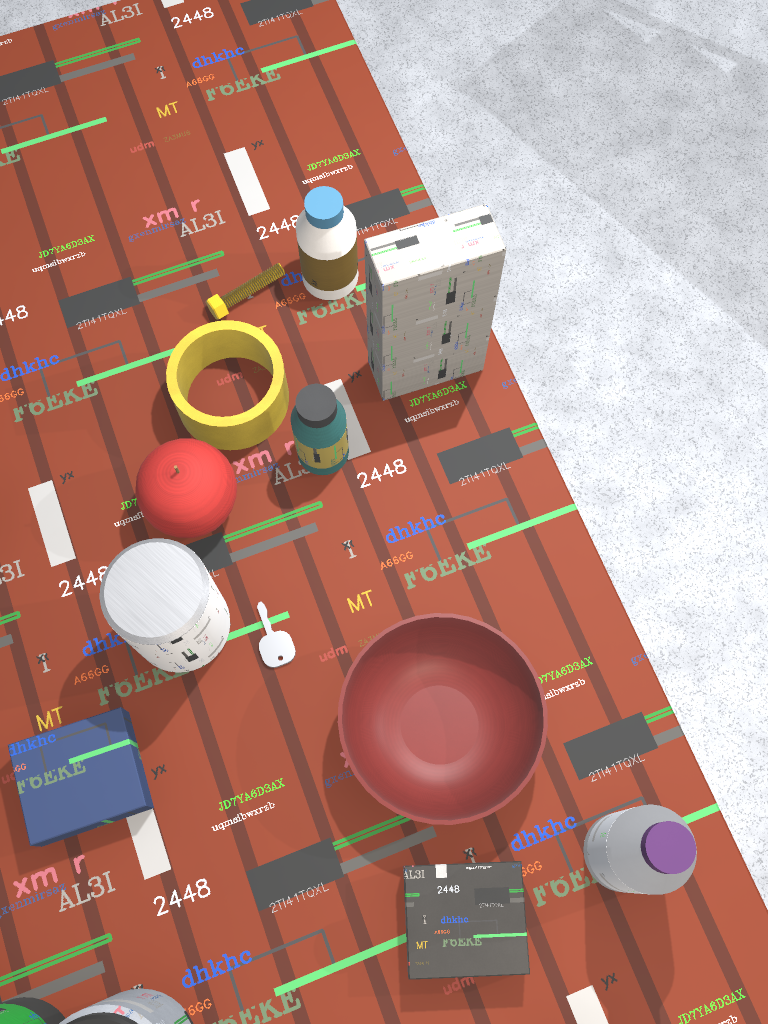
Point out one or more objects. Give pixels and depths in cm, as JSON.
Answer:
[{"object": "box", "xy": [431, 299], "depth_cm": 74.3}]

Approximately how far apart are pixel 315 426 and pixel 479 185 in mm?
1054

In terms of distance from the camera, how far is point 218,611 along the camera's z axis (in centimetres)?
75.4

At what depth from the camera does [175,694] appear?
797mm

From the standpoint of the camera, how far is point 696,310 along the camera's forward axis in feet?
5.339

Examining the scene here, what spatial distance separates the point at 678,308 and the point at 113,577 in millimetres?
1170

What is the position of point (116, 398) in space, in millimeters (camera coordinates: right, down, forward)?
(-221, -94, 876)

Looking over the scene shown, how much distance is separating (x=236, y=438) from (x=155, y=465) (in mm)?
79

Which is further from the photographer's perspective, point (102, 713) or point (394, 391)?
point (394, 391)

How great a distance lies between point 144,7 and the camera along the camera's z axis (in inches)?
39.72

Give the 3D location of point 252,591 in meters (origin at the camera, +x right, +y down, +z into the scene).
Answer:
(-0.102, 0.062, 0.823)

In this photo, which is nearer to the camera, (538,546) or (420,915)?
(420,915)

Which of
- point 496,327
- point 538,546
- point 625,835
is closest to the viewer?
point 625,835

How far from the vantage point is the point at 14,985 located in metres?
0.732

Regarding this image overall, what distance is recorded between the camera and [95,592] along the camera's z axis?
823 mm

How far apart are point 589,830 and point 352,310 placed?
1.508 feet

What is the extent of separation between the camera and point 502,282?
1.644 metres

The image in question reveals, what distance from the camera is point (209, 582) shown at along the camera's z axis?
0.717 metres
